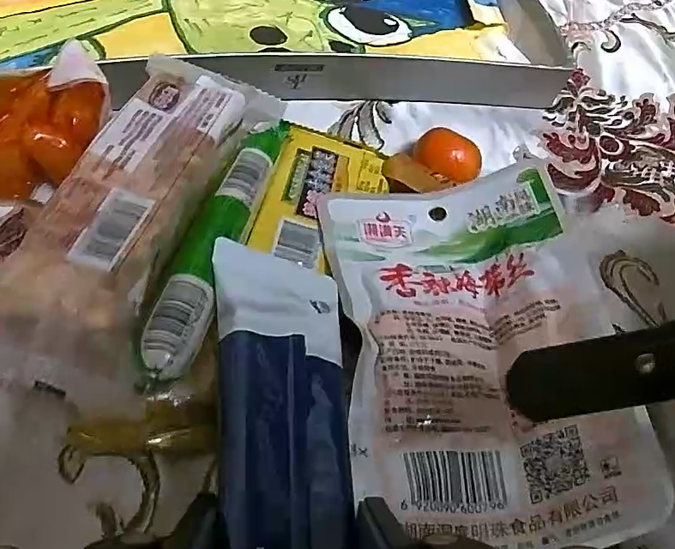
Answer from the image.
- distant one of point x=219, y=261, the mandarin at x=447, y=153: mandarin at x=447, y=153
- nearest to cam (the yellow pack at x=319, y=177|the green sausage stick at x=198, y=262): green sausage stick
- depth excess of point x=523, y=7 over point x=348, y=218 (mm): 133
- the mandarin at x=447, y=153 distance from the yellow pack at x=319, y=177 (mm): 64
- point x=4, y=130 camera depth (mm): 218
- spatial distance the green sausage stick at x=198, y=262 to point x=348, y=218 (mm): 73
